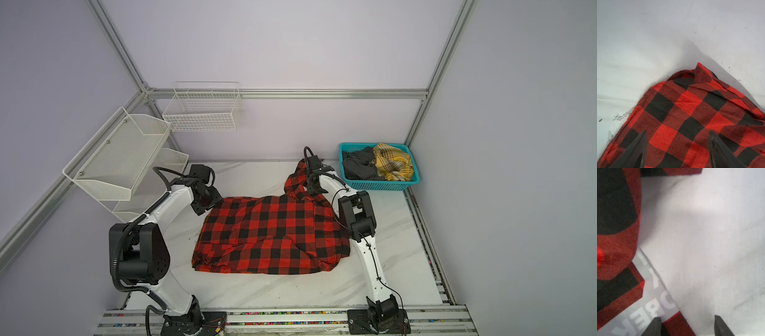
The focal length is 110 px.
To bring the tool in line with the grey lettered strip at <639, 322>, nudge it left.
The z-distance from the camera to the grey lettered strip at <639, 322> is 4 inches.
